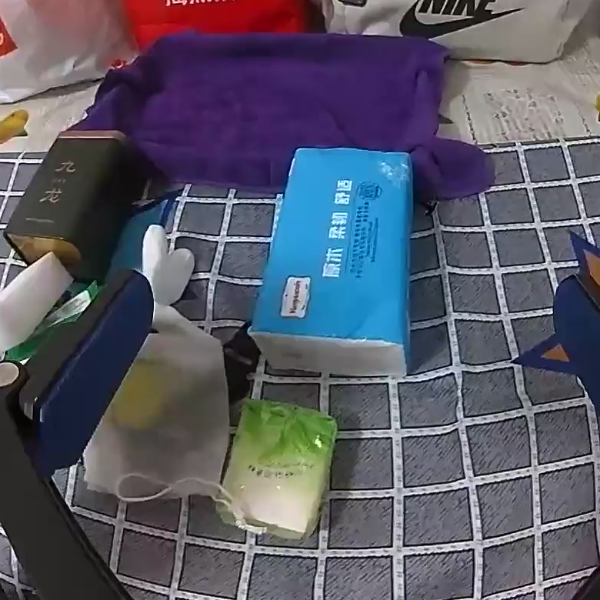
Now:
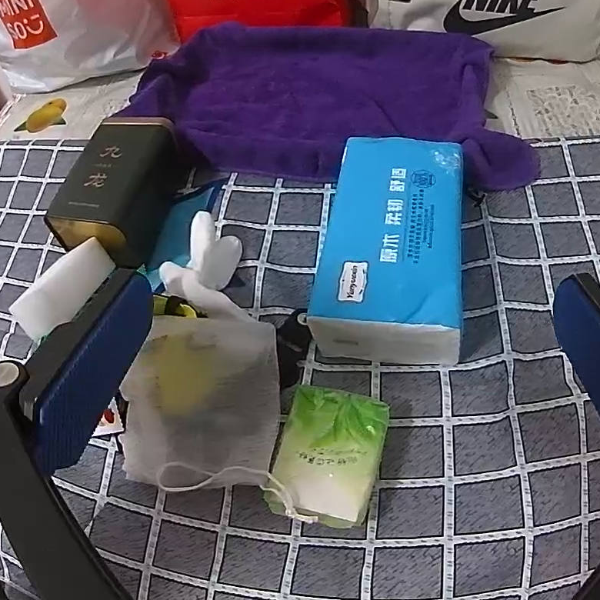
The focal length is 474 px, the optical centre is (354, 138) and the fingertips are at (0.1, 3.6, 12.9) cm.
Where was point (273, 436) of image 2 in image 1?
[223, 448]
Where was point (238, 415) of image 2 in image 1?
[189, 427]
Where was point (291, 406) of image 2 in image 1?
[240, 419]
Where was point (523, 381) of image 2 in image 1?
[472, 393]
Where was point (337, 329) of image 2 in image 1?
[283, 343]
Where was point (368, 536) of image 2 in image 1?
[320, 546]
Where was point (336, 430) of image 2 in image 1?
[283, 443]
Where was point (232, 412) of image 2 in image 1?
[184, 425]
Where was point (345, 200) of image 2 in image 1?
[291, 213]
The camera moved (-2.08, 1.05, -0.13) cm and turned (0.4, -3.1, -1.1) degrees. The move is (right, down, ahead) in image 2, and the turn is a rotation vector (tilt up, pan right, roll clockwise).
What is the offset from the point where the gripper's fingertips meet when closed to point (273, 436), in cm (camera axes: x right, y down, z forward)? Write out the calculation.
In image 1: (223, 448)
Lens distortion: too large to triangulate
Depth ≈ 22.7 cm
Right of the camera ≈ -4.6 cm
Down from the camera ≈ 16.8 cm
From the fingertips = (right, down, depth) − fingertips = (-4.6, 16.8, 22.7) − (0.1, 3.6, 12.9) = (-4.7, 13.2, 9.8) cm
Between the fingers? no
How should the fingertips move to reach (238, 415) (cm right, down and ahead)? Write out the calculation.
In image 1: (189, 427)
Lens distortion: too large to triangulate
Depth ≈ 23.4 cm
Right of the camera ≈ -6.7 cm
Down from the camera ≈ 15.9 cm
From the fingertips = (right, down, depth) − fingertips = (-6.7, 15.9, 23.4) − (0.1, 3.6, 12.9) = (-6.8, 12.3, 10.5) cm
Between the fingers? no
